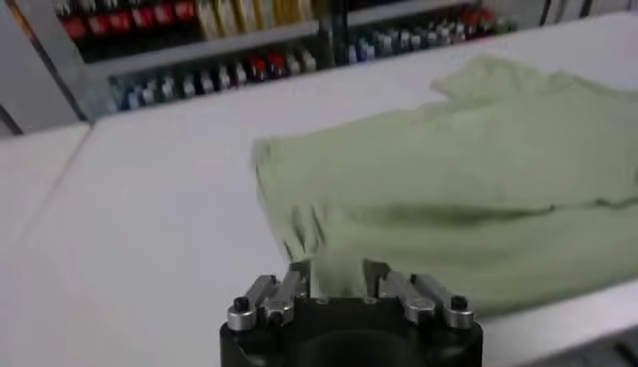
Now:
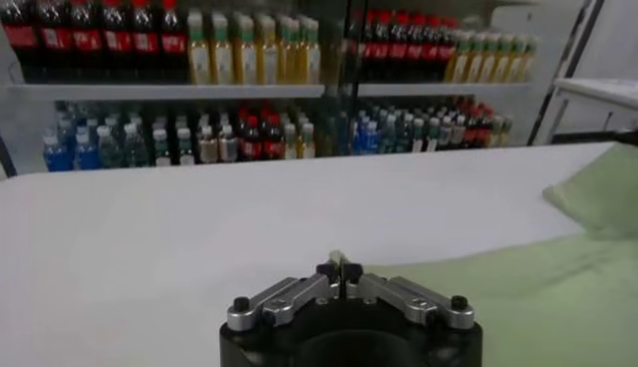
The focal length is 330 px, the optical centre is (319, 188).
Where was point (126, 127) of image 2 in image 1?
[163, 87]
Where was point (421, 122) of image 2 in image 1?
[418, 39]
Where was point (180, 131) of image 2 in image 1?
[205, 84]
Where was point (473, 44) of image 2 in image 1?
out of view
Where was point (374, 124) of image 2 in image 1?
[372, 49]
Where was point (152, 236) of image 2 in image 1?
[180, 136]
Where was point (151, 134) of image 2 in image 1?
[182, 90]
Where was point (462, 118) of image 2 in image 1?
[461, 28]
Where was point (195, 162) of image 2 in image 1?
hidden
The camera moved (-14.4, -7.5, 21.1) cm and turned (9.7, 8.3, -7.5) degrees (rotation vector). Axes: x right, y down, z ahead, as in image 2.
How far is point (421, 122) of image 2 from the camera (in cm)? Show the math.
Same point in image 1: (418, 39)
Lens distortion: small
Corrected for the turn = (418, 39) rotated by (-9.7, -8.3, 7.5) degrees = (377, 115)
Disparity in x = 377 - 421 = -44 px
Pixels from centre = 377 - 319 = 58 px
Depth = (focal length · move right - pixels from centre · move ahead) / disparity = (330 · (-14.4) - 58 · 21.1) / (-44) = (-4752 - 1223.8) / (-44) = -5975.8 / (-44) = 135.8 cm
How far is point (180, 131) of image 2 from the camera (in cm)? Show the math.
Same point in image 1: (205, 84)
Lens distortion: small
Corrected for the turn = (205, 84) rotated by (-9.7, -8.3, 7.5) degrees = (166, 121)
Disparity in x = 166 - 180 = -14 px
Pixels from centre = 166 - 319 = -153 px
Depth = (focal length · move right - pixels from centre · move ahead) / disparity = (330 · (-14.4) - (-153) · 21.1) / (-14) = (-4752 - (-3228.3)) / (-14) = -1523.7 / (-14) = 108.8 cm
